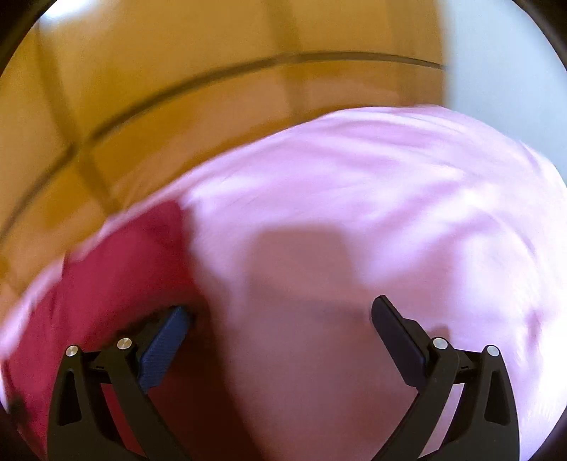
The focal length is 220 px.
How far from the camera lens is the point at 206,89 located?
0.28 meters

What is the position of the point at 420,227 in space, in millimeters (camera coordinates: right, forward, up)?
(120, 165, 7)

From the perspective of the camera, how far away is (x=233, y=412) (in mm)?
88

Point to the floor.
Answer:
(213, 46)

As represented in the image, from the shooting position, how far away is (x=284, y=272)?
15.1 cm

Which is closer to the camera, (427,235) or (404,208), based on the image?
(427,235)

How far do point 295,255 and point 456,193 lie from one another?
7.88 inches

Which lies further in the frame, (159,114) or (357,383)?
(159,114)

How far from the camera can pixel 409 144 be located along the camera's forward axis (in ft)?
0.88

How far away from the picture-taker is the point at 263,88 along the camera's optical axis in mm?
327

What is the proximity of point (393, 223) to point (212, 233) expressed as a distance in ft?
0.53

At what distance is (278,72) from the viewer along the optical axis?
31.9 cm

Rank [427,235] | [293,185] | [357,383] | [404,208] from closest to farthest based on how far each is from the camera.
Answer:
[357,383]
[427,235]
[404,208]
[293,185]

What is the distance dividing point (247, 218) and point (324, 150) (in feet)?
0.51

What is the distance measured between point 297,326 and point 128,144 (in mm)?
356

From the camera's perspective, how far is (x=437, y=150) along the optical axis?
0.25 metres

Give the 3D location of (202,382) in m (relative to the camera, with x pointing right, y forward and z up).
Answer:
(-0.049, 0.102, -0.088)

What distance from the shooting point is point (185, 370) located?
107 mm
